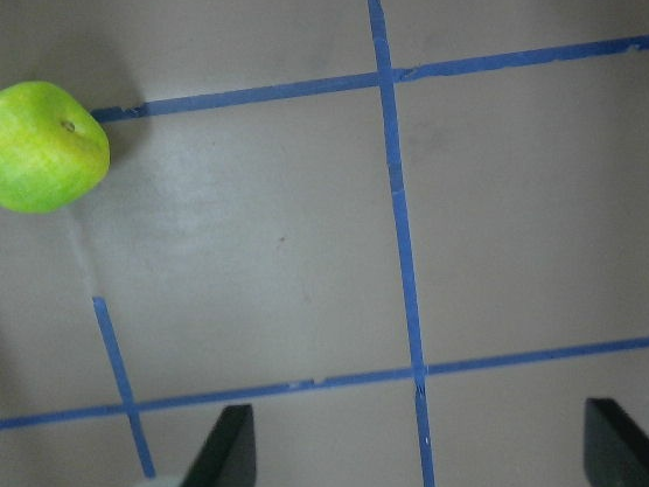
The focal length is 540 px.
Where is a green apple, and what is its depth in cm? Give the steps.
Location: (53, 143)
Opposite edges: (54, 85), (54, 209)
Size in pixels = 209 - 85 = 124 px
Actual size ≈ 8.1 cm
Distance from the camera = focal length * actual size / size in pixels = 540 * 8.1 / 124 = 35.3 cm
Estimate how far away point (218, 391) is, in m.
0.454
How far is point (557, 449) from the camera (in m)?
0.480
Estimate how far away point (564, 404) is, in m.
0.467
